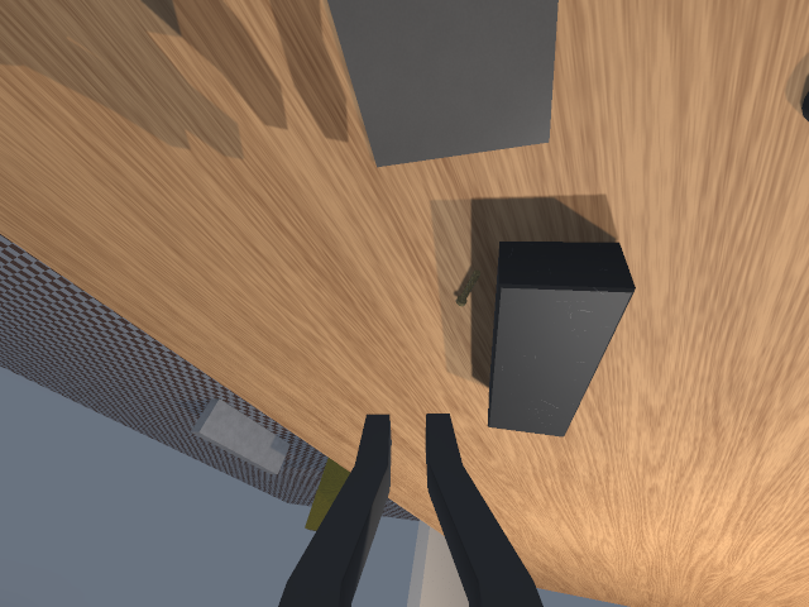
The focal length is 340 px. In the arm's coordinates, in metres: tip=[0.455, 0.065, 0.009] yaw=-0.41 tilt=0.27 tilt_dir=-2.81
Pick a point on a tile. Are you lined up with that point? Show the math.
Tile: at (449, 73)
Where the gripper would land: (441, 258)
Offset right in the picture ≈ -0.003 m
Offset up in the picture ≈ 0.085 m
Picture right, in the arm's axes = (cos(yaw), sin(yaw)) = (cos(-0.41), sin(-0.41)) = (0.917, -0.399)
Picture up, in the arm's axes = (-sin(yaw), cos(yaw)) = (0.399, 0.917)
Move = offset right × picture right + offset up × picture up = -0.003 × (0.917, -0.399) + 0.085 × (0.399, 0.917) = (0.031, 0.079) m
Target = tip + move = (0.455, 0.065) + (0.031, 0.079) = (0.486, 0.144) m
Distance to move = √(0.031² + 0.079²) = 0.085 m
Lined up (within 0.02 m)? 0.085 ≥ 0.02, so no
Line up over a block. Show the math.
Block: at (551, 329)
Where the gripper would land: (441, 258)
Offset right in the picture ≈ 0.056 m
Offset up in the picture ≈ -0.007 m
Picture right, in the arm's axes = (cos(yaw), sin(yaw)) = (cos(-0.41), sin(-0.41)) = (0.917, -0.399)
Picture up, in the arm's axes = (-sin(yaw), cos(yaw)) = (0.399, 0.917)
Move = offset right × picture right + offset up × picture up = 0.056 × (0.917, -0.399) + (-0.007) × (0.399, 0.917) = (0.049, -0.029) m
Target = tip + move = (0.455, 0.065) + (0.049, -0.029) = (0.504, 0.036) m
Distance to move = √(0.049² + (-0.029)²) = 0.057 m
Lined up to begin with (within 0.02 m)? 0.057 ≥ 0.02, so no
